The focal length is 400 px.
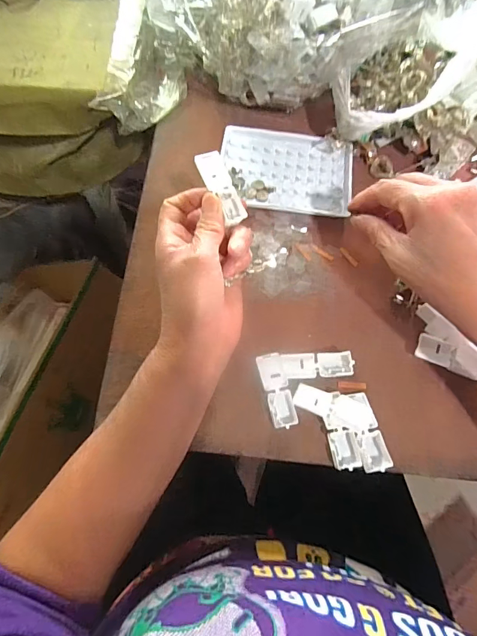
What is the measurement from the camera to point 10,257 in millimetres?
762

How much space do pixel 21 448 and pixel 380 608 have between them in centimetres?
46.1

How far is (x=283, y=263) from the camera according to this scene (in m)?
0.356

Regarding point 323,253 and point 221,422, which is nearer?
point 221,422

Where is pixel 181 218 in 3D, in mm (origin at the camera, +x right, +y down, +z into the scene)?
(-44, -76, 294)

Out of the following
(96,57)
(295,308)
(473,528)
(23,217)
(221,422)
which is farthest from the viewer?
(473,528)

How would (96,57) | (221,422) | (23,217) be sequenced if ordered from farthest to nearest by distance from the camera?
(23,217)
(96,57)
(221,422)

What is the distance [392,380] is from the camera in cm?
32.7

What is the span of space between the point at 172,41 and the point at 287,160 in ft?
0.664

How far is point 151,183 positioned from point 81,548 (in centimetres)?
30.6

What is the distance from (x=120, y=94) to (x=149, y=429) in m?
0.320

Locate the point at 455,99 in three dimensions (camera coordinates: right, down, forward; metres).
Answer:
(0.206, -0.209, 0.377)

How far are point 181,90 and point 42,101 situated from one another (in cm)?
14.5

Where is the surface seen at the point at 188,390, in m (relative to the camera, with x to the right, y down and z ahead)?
(-0.033, 0.047, 0.265)

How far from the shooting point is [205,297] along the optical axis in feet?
0.844

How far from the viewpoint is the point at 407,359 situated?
1.088 ft

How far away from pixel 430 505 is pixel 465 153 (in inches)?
35.95

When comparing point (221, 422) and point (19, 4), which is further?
point (19, 4)

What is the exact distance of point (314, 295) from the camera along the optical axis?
35.1 centimetres

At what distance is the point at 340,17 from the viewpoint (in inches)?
13.83

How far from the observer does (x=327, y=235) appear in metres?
0.373

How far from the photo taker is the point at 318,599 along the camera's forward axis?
245 millimetres

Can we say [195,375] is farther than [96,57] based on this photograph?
No
